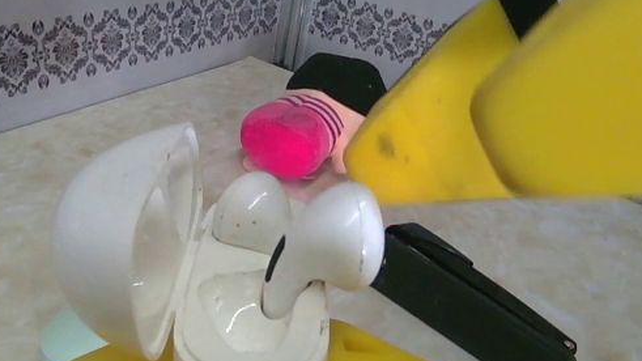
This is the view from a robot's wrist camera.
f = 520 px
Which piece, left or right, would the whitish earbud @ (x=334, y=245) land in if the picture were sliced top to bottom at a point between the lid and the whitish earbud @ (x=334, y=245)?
Right.
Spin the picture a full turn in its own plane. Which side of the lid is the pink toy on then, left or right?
Right.
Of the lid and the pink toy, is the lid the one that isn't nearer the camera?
No.
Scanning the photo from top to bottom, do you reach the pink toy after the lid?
No.
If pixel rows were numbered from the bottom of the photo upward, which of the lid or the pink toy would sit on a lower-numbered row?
The lid.
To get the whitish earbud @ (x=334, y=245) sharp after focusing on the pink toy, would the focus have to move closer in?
Yes.
